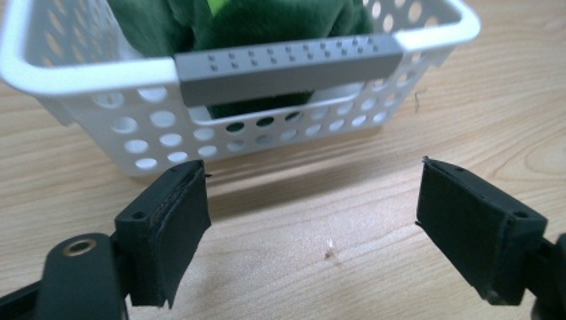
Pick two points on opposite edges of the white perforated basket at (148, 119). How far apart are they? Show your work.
Real span ≈ 15.7 cm
Edges: (18, 88), (411, 88)
Span in the image = 411 − 18 = 393 px
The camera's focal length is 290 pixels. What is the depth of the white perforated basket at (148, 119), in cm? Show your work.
Depth = focal length × real span / span in the image = 290 × 15.7 / 393 = 11.6 cm
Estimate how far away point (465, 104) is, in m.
0.21
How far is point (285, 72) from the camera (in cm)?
9.6
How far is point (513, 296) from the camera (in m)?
0.07
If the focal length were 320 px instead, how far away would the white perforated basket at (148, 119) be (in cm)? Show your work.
Depth = focal length × real span / span in the image = 320 × 15.7 / 393 = 12.8 cm
